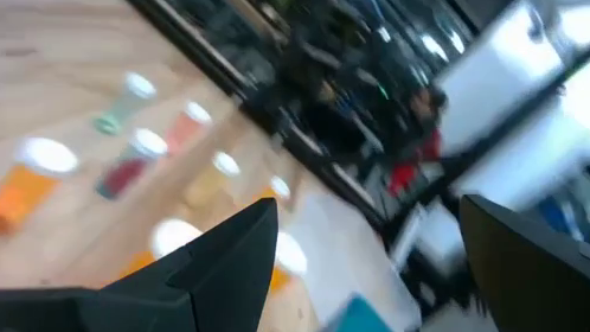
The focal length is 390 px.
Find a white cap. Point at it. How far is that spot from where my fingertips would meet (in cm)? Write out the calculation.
Where the fingertips would meet: at (367, 213), depth: about 11.0 cm
White cap: at (140, 84), depth: about 36.6 cm
Ahead = object depth - fingertip depth = 36.6 - 11.0 = 25.6 cm
Right of the fingertips: about -19.4 cm
Down from the fingertips: about -7.8 cm
Distance = sqrt(ahead^2 + right^2 + down^2) = sqrt(25.6^2 + (-19.4)^2 + (-7.8)^2) = 33.1 cm
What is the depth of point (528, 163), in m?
3.317
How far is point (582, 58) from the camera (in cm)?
73.8
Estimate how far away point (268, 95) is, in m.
0.750
